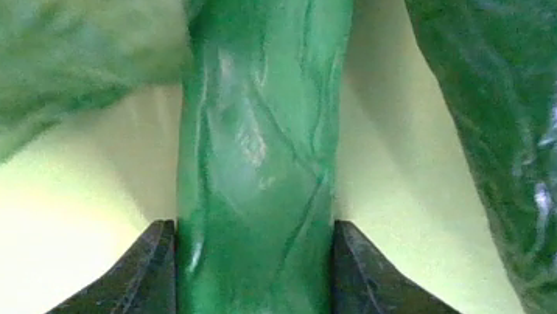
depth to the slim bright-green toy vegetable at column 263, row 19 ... 11.1 centimetres
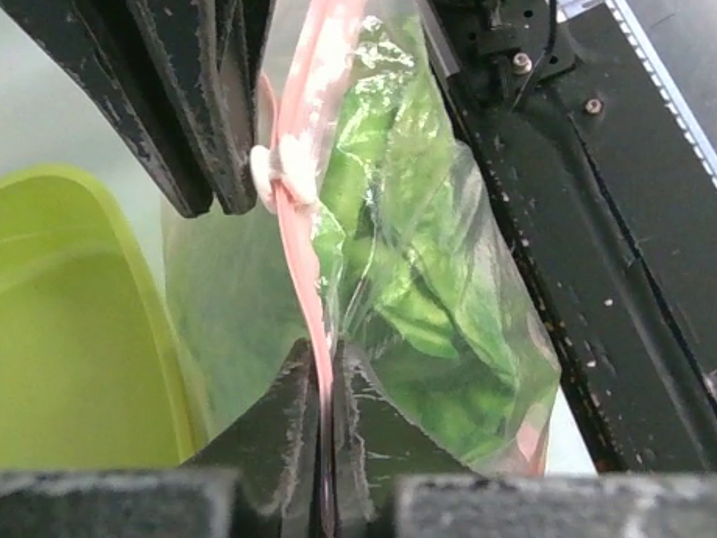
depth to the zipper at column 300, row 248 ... 14.1 centimetres
